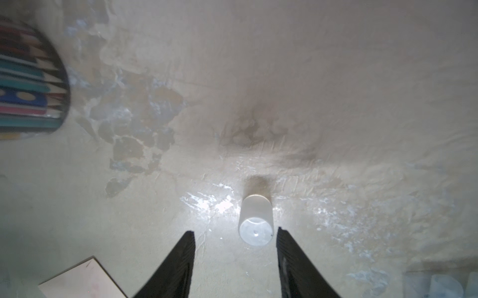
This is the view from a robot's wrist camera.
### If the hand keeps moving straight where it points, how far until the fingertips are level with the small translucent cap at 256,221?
Approx. 1.7 cm.

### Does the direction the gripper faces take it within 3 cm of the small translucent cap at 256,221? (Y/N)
Y

